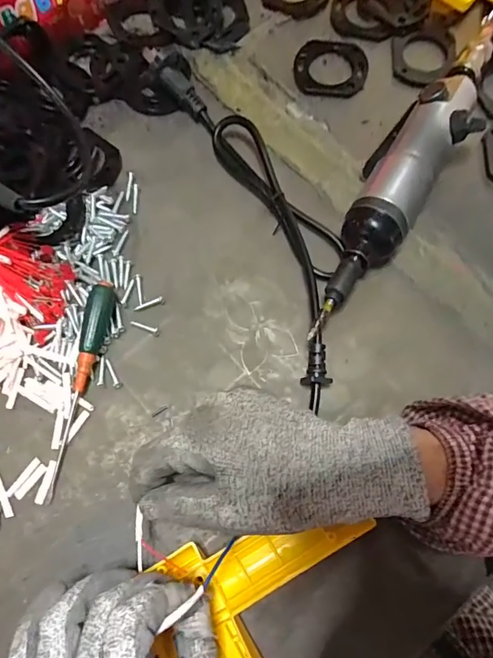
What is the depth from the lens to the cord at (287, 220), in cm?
31.4
